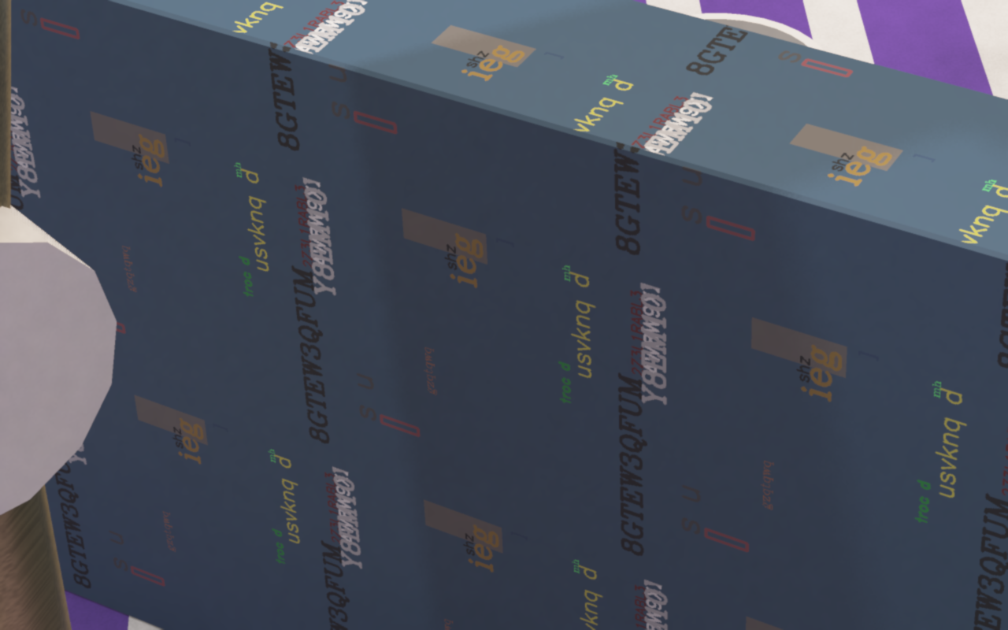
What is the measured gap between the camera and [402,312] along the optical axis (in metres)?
0.62

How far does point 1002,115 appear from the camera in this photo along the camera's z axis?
0.56 m

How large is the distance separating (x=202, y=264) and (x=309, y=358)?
0.03m

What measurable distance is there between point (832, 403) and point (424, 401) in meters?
0.11

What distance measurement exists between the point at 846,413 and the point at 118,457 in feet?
0.71

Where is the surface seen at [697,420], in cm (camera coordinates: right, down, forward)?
(4.1, 2.2, 59.0)

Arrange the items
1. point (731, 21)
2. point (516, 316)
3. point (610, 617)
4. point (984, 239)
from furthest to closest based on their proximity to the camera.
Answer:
point (731, 21)
point (610, 617)
point (516, 316)
point (984, 239)

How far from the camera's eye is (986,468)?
0.56 meters

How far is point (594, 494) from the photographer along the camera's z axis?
62.0cm

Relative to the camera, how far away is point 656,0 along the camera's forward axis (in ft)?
3.22

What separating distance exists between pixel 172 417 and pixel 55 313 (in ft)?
0.52

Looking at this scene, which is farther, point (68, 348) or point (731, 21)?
point (731, 21)

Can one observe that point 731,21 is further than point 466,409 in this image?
Yes

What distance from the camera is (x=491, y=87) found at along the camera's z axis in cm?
57.6

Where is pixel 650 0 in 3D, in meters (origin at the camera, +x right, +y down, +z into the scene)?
(0.052, -0.111, 0.982)

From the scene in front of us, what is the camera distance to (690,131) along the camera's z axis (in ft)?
1.84

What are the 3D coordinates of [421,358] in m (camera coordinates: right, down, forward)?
(-0.019, 0.010, 0.624)

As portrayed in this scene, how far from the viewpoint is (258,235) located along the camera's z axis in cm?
63.0

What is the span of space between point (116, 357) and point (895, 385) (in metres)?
0.21

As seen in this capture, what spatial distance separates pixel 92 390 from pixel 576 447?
0.12m

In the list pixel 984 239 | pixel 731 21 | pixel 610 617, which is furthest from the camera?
pixel 731 21

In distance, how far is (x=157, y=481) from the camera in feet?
2.30

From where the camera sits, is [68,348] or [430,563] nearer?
[68,348]
